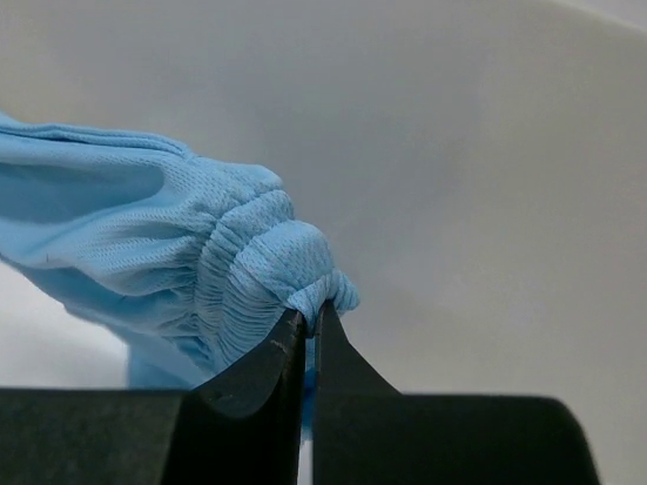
depth order point [455, 107] vs point [187, 168] - farther ... Point [455, 107]
spatial distance point [558, 72] to point [571, 189] ... 8.9 cm
Distance (point [455, 107], point [253, 58]) ... 17.2 cm
point [571, 189] or point [99, 196] in front ... Point [99, 196]
point [578, 361] distance from lens ... 44.2 cm
